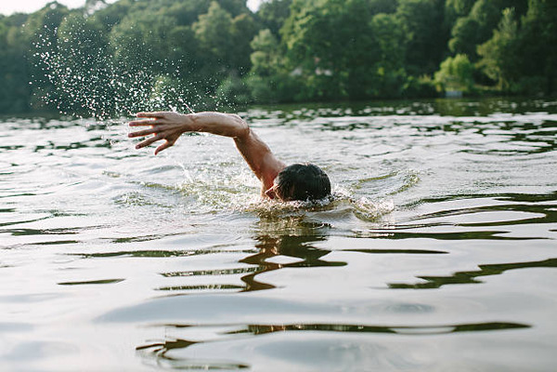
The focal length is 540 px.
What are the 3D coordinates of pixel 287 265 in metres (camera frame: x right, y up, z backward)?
(0.06, -0.50, -3.37)

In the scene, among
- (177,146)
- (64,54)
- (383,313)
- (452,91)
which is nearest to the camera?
(383,313)

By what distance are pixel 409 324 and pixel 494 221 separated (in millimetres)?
2352

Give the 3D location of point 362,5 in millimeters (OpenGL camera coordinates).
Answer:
(8461, 18184, -53938)

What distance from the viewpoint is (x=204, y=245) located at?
3.96 metres

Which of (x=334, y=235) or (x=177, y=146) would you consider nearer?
(x=334, y=235)

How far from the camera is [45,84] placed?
48.4m

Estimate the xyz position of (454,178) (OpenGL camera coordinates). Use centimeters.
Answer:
(219, 10, -667)

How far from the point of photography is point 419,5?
70.8 meters

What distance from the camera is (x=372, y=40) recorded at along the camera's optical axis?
175 feet

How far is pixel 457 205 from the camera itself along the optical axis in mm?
5102

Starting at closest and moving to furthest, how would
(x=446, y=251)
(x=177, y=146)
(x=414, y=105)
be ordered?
(x=446, y=251)
(x=177, y=146)
(x=414, y=105)

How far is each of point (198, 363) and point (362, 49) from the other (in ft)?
174

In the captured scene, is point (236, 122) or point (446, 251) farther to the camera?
point (236, 122)

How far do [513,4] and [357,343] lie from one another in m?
69.6

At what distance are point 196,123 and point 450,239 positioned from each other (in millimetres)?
2118

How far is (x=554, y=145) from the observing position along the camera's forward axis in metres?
8.93

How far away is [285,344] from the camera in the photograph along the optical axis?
228 centimetres

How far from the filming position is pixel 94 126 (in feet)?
70.4

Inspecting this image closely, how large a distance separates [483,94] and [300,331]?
147 ft

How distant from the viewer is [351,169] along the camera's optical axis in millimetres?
8125

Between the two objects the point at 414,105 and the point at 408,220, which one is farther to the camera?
the point at 414,105

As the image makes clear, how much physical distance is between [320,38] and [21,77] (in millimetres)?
28890
